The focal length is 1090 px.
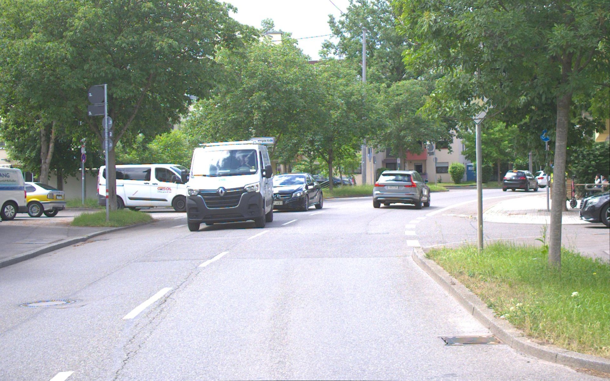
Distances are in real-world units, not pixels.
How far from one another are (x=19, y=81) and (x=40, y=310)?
77.7 ft

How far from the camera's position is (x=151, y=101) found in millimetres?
36013

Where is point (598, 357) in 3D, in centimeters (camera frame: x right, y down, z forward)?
(229, 131, 844)

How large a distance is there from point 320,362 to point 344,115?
189 feet

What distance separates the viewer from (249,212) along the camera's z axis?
28.0m

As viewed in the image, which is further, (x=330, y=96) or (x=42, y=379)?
(x=330, y=96)

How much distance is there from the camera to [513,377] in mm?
8008

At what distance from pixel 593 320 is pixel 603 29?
131 inches

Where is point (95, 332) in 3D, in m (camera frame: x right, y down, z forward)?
(-1.94, 1.36, 10.17)

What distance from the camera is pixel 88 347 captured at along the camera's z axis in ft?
30.5

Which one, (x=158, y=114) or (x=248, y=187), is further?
(x=158, y=114)

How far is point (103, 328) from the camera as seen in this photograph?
34.4 feet

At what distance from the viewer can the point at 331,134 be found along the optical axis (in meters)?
57.8

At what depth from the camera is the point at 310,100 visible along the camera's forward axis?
54.3 m

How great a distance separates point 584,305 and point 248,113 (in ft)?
148

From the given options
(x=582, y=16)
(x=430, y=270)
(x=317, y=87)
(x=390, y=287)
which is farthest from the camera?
(x=317, y=87)

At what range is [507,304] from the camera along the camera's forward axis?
35.1 feet

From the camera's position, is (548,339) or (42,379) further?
(548,339)

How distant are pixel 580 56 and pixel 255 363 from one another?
200 inches

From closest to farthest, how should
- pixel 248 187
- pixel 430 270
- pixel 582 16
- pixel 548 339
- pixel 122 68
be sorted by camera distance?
pixel 548 339 → pixel 582 16 → pixel 430 270 → pixel 248 187 → pixel 122 68

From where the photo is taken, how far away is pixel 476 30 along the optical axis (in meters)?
11.4

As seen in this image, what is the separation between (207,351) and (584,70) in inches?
281

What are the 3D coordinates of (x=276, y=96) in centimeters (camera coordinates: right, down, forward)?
(-129, -437, 5311)
